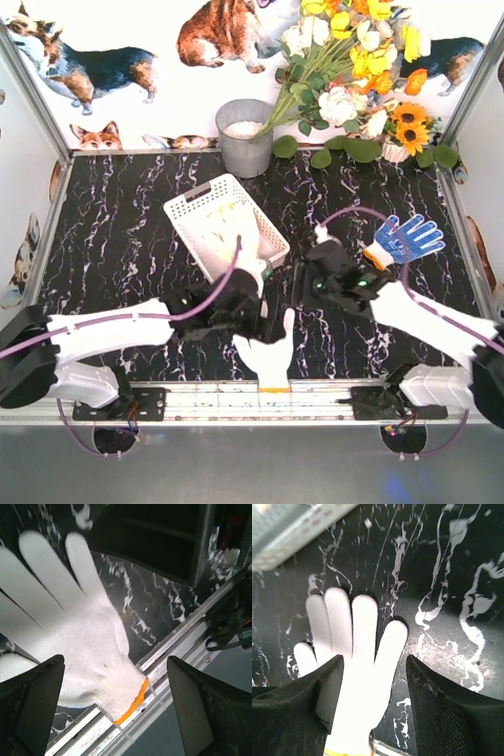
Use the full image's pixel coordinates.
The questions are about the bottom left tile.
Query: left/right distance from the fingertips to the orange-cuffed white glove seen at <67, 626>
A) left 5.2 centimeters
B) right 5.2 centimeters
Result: A
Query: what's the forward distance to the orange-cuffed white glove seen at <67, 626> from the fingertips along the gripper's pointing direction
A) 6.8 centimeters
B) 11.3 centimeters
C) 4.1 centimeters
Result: A
